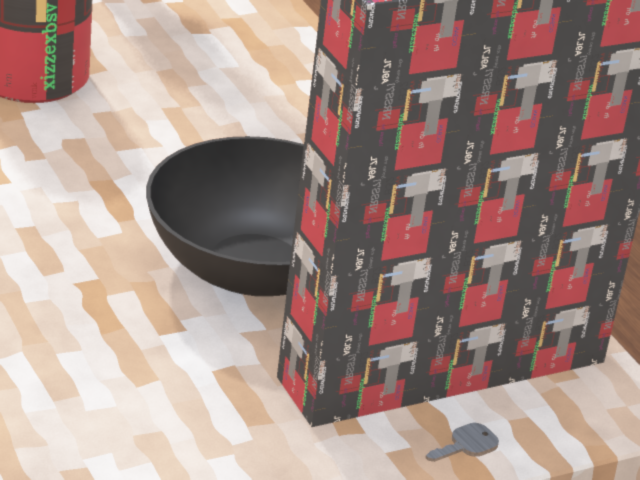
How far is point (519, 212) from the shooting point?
3.821 feet

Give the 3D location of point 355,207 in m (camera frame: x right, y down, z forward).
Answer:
(0.020, -0.018, 1.105)

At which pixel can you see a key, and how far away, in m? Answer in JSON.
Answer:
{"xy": [467, 442], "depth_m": 1.189}

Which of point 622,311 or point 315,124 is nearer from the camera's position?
point 315,124

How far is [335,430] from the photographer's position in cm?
119.1

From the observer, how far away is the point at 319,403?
46.48 inches

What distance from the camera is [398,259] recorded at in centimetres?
114.2

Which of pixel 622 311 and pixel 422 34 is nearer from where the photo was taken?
pixel 422 34

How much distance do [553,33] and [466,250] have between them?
0.145 m

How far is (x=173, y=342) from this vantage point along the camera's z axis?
124.6 centimetres

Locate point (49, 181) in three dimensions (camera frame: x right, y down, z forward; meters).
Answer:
(-0.191, -0.041, 1.386)

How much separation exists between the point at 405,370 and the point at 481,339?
0.174 feet

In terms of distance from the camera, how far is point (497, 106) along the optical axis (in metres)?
1.110

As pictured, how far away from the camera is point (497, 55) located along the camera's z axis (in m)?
1.088

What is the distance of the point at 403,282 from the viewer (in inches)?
45.46

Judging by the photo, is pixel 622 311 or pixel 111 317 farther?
pixel 622 311

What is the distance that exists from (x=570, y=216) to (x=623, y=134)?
0.060 meters

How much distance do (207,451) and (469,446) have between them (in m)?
0.159
